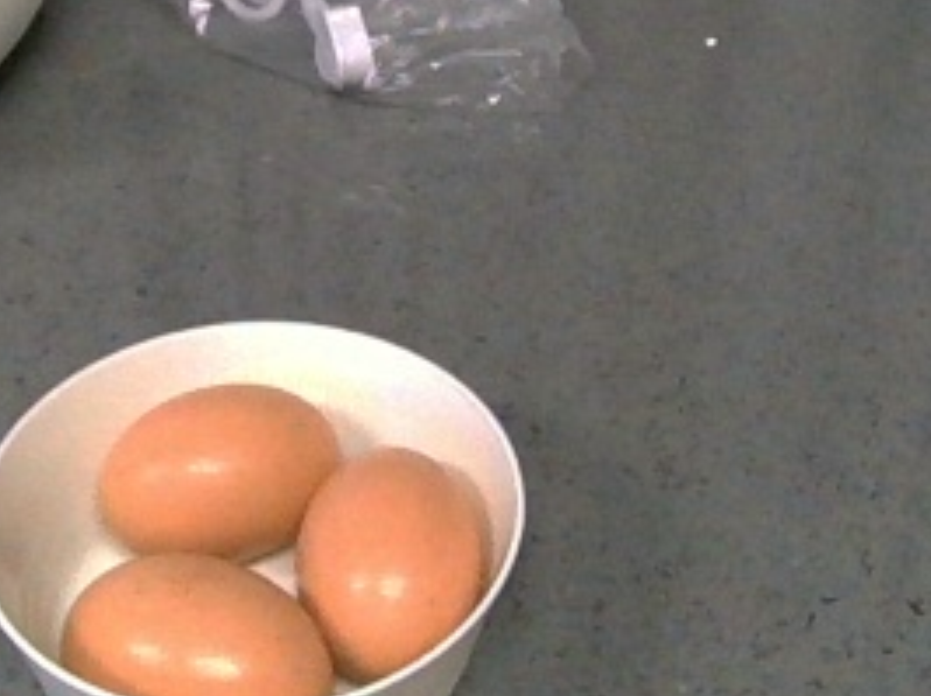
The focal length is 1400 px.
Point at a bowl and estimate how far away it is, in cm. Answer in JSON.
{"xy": [36, 533], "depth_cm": 32.0}
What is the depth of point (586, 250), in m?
0.477
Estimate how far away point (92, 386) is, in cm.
33.8
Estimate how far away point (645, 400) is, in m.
0.407
